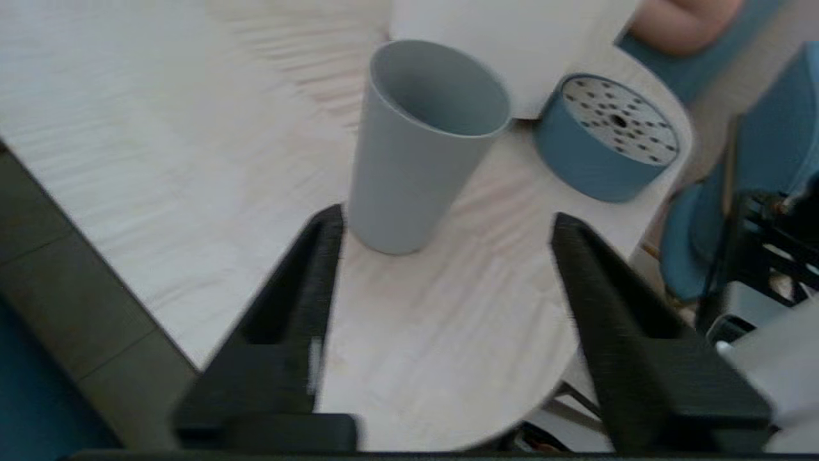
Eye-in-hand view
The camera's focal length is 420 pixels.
Test: the grey cup width greater than 0.13 metres?
[A] Yes
[B] No
[B] No
Compare the depth of the perforated drip tray and the grey cup; which is closer to the camera?
[A] the perforated drip tray
[B] the grey cup
[B] the grey cup
What does the grey cup measure lengthwise?
[A] 0.068 metres
[B] 0.253 metres
[C] 0.489 metres
[D] 0.131 metres
[D] 0.131 metres
